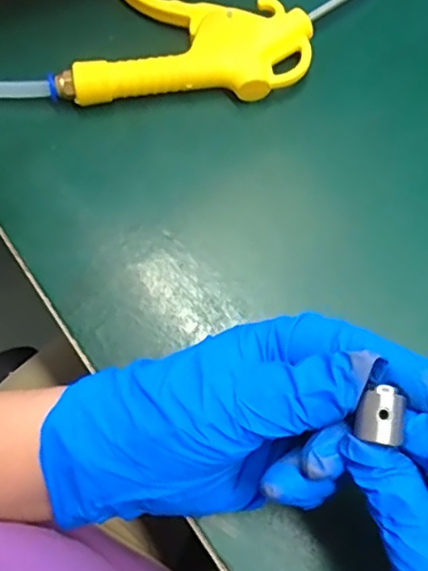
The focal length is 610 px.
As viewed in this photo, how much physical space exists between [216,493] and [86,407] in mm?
62

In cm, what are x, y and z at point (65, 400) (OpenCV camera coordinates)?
(-5.9, 4.6, 24.5)

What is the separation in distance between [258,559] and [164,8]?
0.293m

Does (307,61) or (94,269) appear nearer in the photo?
(94,269)

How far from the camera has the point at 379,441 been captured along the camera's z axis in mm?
192

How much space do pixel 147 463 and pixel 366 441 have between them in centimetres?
8.2

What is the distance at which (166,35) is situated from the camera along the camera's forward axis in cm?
35.3

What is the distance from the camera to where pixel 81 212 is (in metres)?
0.317

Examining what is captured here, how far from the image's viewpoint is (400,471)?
0.191 m

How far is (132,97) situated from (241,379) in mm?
197

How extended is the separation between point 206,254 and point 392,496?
159 mm

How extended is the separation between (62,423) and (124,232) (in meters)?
0.111

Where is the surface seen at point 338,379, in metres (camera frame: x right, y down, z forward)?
(0.040, 0.030, 0.196)

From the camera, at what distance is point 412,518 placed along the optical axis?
19.0cm

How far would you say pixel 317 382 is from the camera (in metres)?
0.200

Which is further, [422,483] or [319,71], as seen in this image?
[319,71]

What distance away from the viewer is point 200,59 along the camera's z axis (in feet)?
1.096

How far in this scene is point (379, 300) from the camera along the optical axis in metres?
0.306

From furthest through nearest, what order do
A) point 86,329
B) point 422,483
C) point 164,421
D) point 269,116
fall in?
point 269,116
point 86,329
point 164,421
point 422,483

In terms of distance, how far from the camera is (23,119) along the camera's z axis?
0.341m

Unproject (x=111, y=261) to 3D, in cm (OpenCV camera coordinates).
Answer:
(-5.2, -1.2, 31.1)

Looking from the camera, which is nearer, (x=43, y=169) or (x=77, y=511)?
(x=77, y=511)

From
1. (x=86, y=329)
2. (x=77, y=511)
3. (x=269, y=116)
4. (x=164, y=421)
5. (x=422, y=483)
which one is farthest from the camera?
(x=269, y=116)
